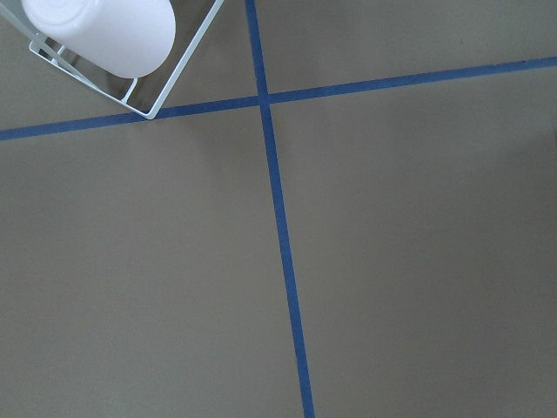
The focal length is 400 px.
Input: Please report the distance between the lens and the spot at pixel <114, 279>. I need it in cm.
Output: About 38.7 centimeters from the camera.
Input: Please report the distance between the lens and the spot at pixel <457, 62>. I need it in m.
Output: Its depth is about 0.405 meters.
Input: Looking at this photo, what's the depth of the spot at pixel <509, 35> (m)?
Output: 0.408 meters, roughly.
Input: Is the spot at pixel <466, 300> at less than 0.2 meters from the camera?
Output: No.
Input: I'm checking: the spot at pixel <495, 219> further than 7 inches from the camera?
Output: Yes.
